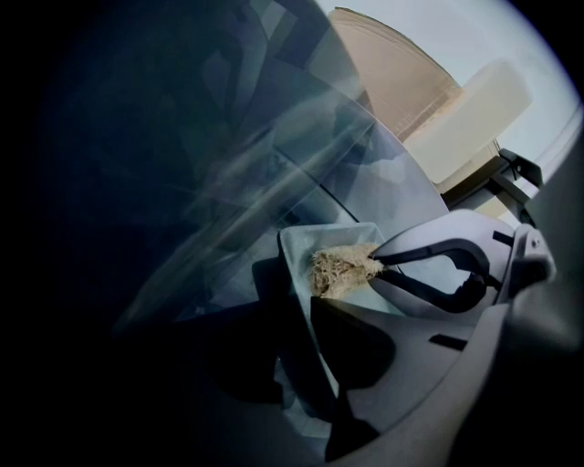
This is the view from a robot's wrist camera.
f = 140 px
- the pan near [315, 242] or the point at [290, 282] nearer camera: point at [290, 282]
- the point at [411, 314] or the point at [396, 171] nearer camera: point at [411, 314]
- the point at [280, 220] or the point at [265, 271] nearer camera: point at [265, 271]
